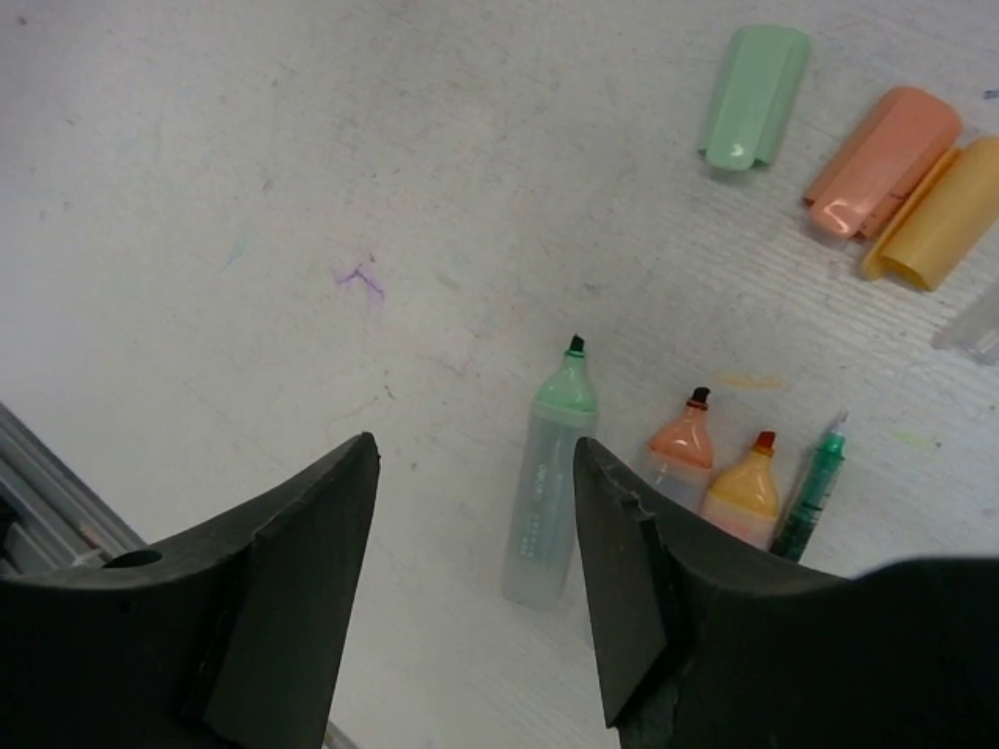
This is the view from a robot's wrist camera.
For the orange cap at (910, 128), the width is 23 mm.
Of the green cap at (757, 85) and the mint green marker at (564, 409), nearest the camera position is the green cap.
